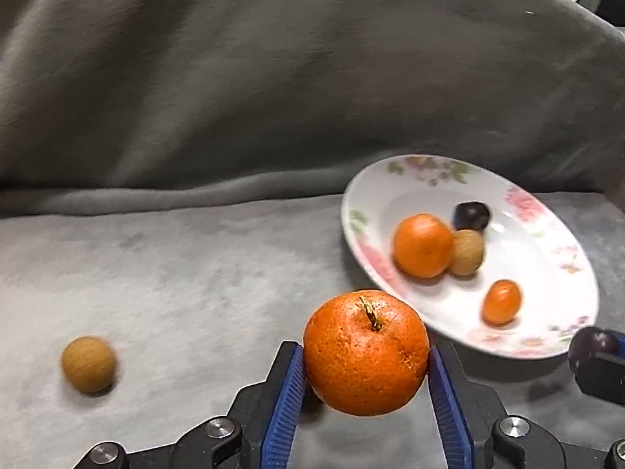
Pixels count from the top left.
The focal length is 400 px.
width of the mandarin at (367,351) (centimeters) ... 4
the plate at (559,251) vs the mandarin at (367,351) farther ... plate
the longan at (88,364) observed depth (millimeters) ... 131
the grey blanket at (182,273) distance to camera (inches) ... 8
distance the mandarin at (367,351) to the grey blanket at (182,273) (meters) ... 0.14
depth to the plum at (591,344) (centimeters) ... 14
